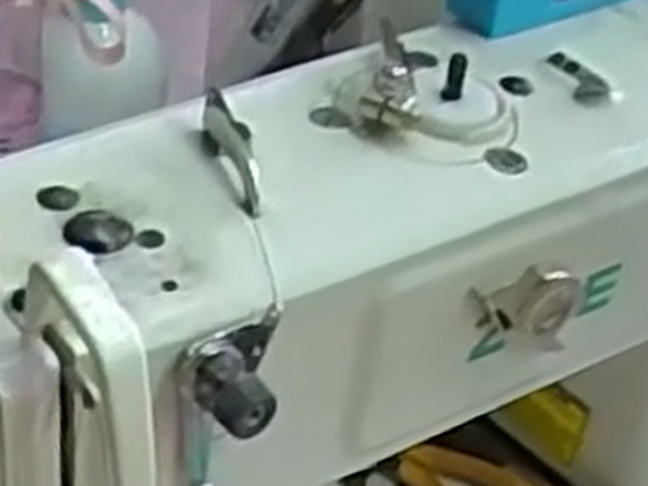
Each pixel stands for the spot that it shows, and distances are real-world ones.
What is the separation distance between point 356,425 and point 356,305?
0.047 m

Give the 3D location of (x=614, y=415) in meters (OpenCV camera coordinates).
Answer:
(0.116, 0.069, 0.550)

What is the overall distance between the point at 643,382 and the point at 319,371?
0.717ft

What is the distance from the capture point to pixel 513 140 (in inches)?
15.65

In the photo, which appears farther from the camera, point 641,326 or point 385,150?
point 641,326

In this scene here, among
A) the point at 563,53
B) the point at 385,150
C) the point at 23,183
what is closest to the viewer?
the point at 23,183

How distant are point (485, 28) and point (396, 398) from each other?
130mm

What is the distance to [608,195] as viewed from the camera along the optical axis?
39.8cm

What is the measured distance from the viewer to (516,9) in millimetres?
446

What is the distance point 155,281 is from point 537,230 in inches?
4.56

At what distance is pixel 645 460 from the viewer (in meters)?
0.552

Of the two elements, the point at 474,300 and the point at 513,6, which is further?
the point at 513,6

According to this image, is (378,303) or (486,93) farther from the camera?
(486,93)

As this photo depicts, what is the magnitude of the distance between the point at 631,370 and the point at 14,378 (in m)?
0.308

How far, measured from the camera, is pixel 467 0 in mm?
446

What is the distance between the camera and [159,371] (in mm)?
322

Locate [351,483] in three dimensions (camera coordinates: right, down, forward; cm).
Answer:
(1.1, 10.2, 57.0)

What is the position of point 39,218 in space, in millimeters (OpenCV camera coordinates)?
(-72, -6, 340)

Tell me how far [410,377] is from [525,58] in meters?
0.113

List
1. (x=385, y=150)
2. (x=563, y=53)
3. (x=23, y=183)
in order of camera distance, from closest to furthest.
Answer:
(x=23, y=183) → (x=385, y=150) → (x=563, y=53)

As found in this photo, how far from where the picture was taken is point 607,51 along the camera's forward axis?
44.1cm

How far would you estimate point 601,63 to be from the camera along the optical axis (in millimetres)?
436

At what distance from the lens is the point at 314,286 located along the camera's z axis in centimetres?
33.5
